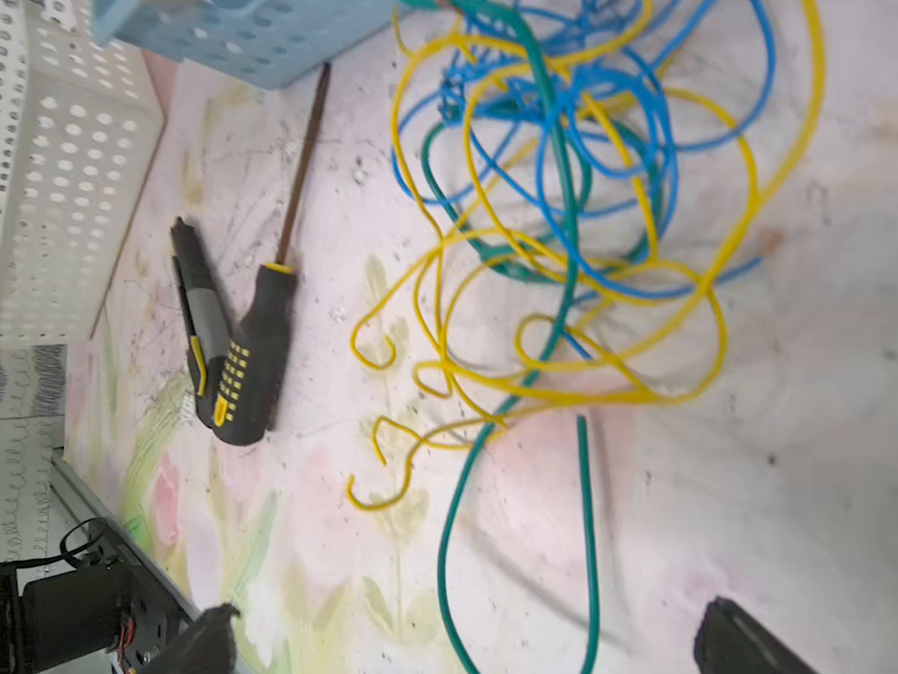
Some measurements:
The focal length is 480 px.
<question>Is rightward gripper motion going to take it away from the screwdriver at (238, 360)?
(A) No (B) Yes</question>
<answer>(B) Yes</answer>
<question>If the gripper's fingertips can travel only 89 mm, is the blue basket at (295, 0) within reach?
(A) Yes (B) No</question>
<answer>(B) No</answer>
<question>Assuming the blue basket at (295, 0) stays put, should the screwdriver at (238, 360) be carried down or up in the picture to reach it?
(A) up (B) down</question>
<answer>(A) up</answer>
